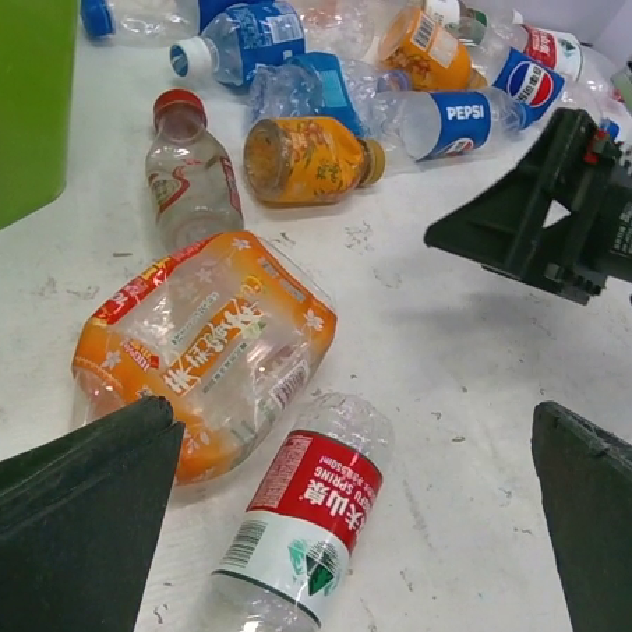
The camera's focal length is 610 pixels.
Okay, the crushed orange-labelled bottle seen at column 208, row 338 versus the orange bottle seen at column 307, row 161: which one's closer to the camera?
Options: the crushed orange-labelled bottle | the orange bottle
the crushed orange-labelled bottle

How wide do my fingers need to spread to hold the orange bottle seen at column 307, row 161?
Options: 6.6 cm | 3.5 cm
6.6 cm

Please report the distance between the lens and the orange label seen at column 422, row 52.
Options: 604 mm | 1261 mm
604 mm

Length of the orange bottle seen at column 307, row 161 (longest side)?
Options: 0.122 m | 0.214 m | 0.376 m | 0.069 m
0.122 m

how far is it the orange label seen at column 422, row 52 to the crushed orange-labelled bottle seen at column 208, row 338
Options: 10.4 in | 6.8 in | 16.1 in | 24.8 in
16.1 in

